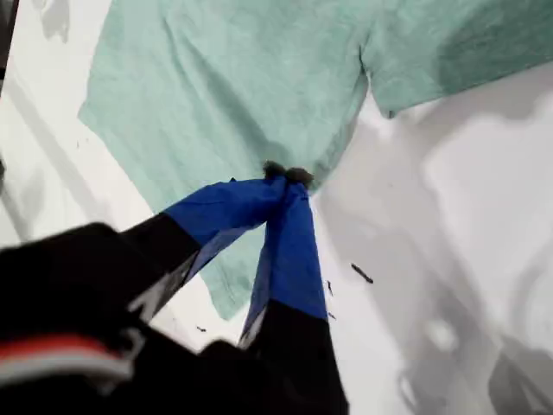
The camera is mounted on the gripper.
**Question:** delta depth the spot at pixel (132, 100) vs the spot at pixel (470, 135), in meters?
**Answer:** 0.177

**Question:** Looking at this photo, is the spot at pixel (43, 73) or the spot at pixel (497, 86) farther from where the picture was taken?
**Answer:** spot at pixel (43, 73)

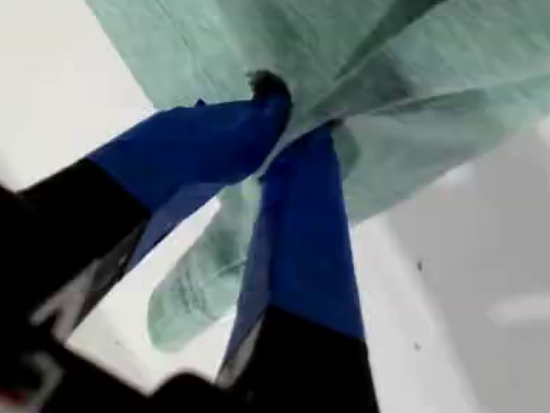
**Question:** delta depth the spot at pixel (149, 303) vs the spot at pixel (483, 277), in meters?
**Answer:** 0.081

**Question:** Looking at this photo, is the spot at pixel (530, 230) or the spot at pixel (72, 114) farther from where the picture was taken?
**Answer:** spot at pixel (72, 114)

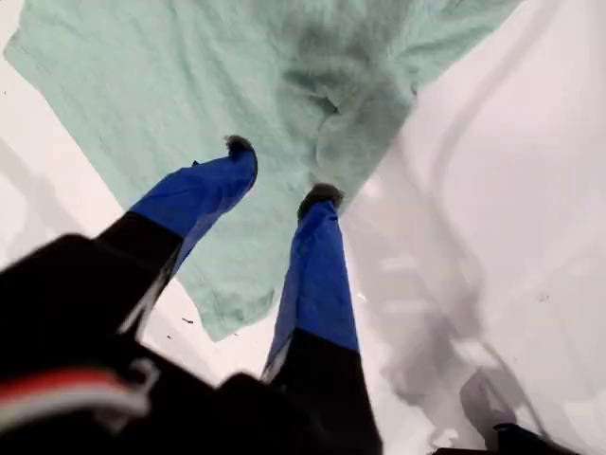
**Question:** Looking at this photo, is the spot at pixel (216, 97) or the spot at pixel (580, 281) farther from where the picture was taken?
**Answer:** spot at pixel (216, 97)

